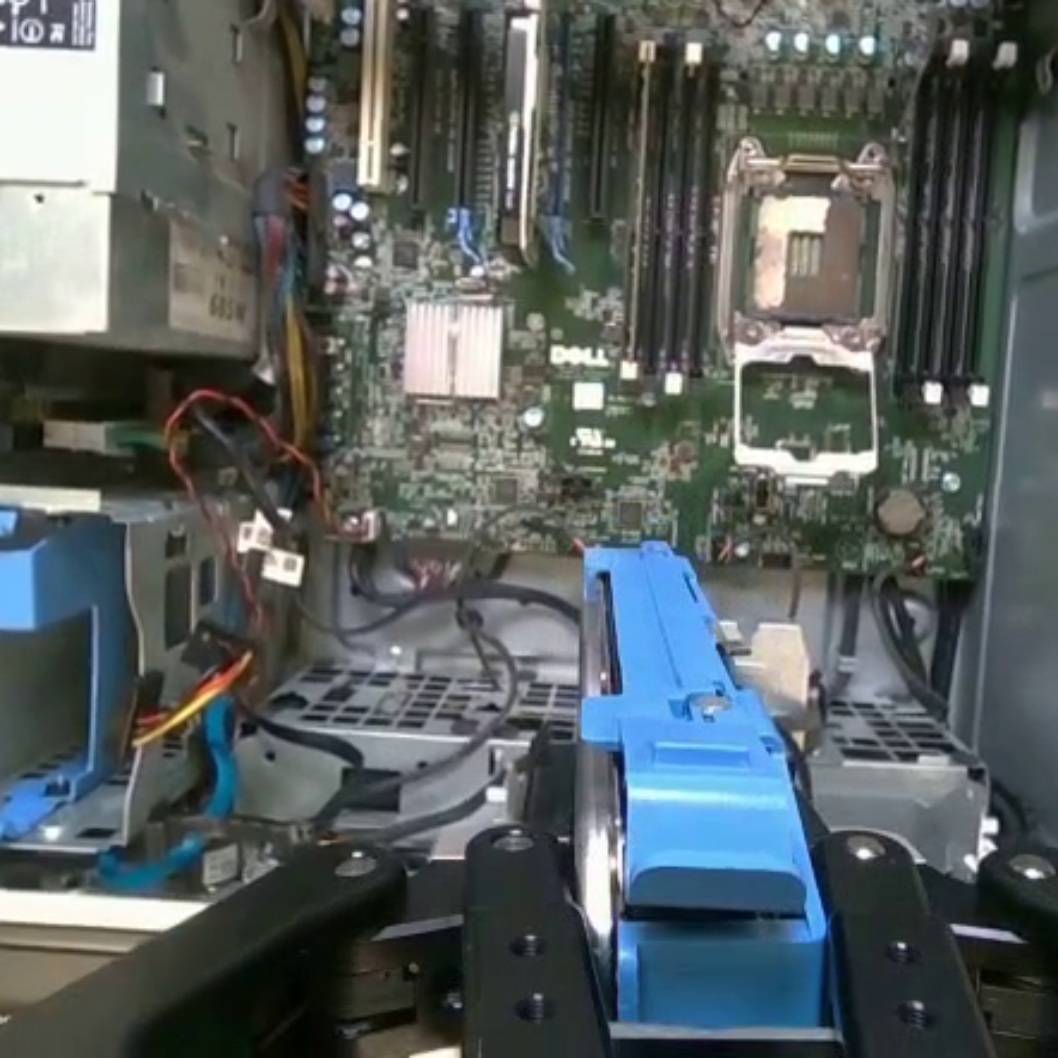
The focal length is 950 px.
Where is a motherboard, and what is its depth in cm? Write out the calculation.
Location: (664, 185)
Endpoints: (315, 223), (1004, 246)
Size in the image = √((1004 - 315)² + (246 - 223)²) = 689 px
Real size ≈ 31.7 cm
Distance = focal length × real size / size in the image = 950 × 31.7 / 689 = 43.7 cm
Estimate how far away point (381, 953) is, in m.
0.103
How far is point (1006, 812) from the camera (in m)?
0.380
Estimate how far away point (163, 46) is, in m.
0.318
